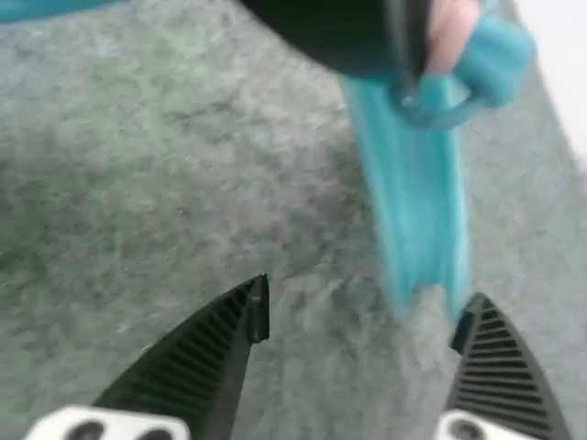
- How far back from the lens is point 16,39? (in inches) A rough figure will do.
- I'd say 8 inches.
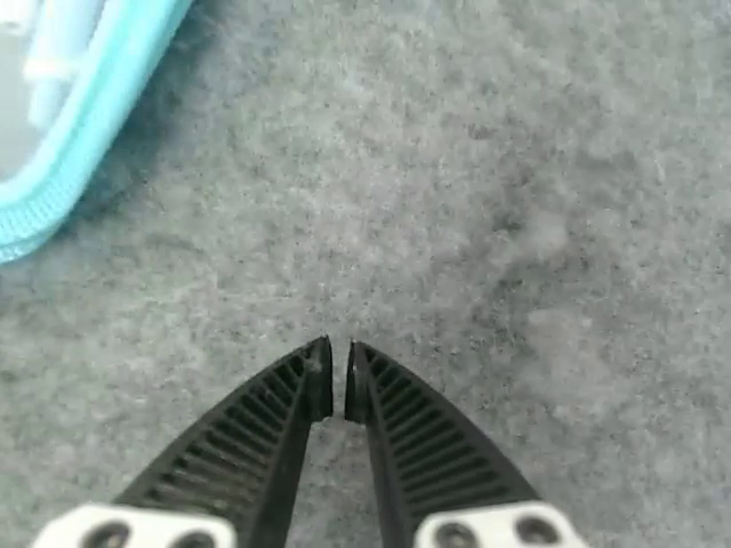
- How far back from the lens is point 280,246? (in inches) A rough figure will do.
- I'd say 5 inches.
